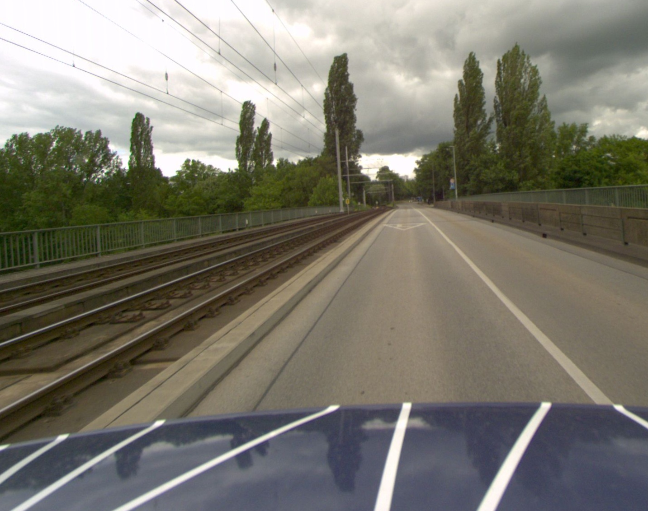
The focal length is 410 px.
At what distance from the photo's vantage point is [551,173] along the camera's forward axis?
6029 centimetres

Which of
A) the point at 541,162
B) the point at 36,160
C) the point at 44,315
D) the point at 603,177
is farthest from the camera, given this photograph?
the point at 36,160

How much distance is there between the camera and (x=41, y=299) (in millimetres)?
9732

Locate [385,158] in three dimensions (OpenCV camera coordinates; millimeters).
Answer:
(8931, -13611, 56590)

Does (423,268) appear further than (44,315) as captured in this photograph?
Yes

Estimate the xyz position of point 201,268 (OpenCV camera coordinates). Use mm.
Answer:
(-2764, 245, 10782)

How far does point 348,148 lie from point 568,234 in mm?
69039

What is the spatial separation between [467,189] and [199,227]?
5866 cm

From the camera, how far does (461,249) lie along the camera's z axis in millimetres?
11697

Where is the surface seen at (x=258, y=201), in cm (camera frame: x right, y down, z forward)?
(-984, -899, 6942)

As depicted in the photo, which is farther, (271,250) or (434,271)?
(271,250)

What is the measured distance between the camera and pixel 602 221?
28.7ft

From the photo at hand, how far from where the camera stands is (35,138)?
88.0 m

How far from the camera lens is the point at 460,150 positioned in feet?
226

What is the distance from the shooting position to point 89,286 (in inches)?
427

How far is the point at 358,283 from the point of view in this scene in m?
8.09

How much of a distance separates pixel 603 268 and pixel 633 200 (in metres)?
6.11

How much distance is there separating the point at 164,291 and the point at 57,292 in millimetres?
2558

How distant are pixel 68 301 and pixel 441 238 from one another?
11.0 metres

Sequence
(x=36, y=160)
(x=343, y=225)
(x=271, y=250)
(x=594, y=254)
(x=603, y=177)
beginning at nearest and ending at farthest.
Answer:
1. (x=594, y=254)
2. (x=271, y=250)
3. (x=343, y=225)
4. (x=603, y=177)
5. (x=36, y=160)

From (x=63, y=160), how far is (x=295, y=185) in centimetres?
4758

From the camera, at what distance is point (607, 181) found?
208 ft

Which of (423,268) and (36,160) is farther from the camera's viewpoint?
(36,160)
